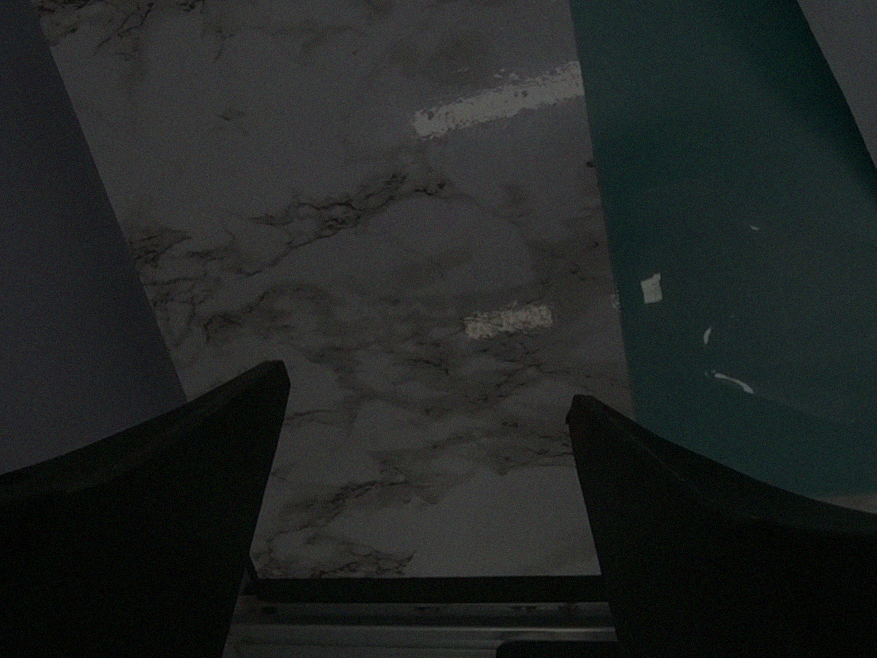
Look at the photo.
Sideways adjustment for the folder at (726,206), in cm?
Right by 12.5 cm.
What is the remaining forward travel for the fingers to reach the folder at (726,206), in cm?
About 10.3 cm.
